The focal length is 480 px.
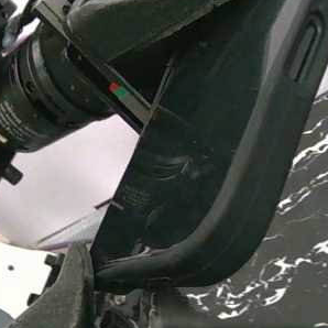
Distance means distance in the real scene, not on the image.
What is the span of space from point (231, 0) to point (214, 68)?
24 mm

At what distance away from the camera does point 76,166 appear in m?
0.750

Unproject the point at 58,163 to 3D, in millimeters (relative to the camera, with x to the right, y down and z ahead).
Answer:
(-164, 0, 744)

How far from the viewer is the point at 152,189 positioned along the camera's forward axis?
0.137 m

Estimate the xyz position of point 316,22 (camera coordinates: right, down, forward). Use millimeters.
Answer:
(38, -35, 121)

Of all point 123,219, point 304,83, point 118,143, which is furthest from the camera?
point 118,143

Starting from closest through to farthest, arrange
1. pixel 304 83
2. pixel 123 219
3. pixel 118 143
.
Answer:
pixel 304 83 → pixel 123 219 → pixel 118 143

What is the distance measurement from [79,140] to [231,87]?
61.2cm

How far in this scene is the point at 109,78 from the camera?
18.5cm

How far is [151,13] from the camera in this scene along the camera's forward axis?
15.8cm

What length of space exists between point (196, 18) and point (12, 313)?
0.391 metres

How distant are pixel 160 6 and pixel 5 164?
171 millimetres

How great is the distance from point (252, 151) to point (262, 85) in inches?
0.68

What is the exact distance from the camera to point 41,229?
823mm

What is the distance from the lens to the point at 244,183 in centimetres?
10.8

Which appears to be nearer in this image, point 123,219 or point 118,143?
point 123,219

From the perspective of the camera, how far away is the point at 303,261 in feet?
1.629

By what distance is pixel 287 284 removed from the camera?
48.6 centimetres

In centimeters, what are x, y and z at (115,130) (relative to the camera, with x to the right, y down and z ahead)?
(-7.3, -4.9, 71.7)

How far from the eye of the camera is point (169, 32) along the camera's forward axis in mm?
162

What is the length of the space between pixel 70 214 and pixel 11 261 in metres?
0.345
